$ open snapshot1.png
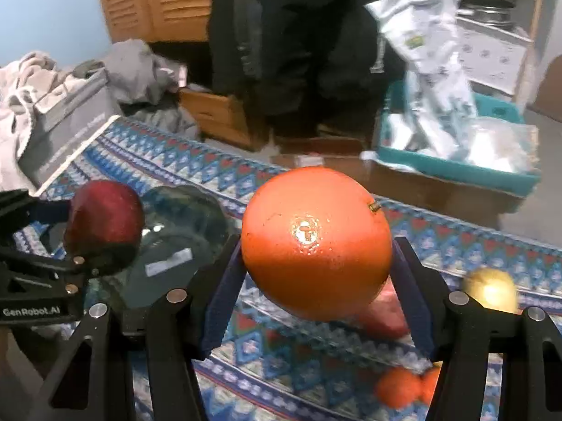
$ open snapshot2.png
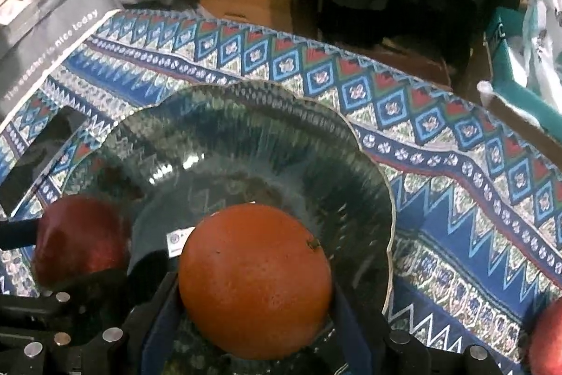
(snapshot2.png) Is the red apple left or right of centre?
left

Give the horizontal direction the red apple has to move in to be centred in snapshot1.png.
right

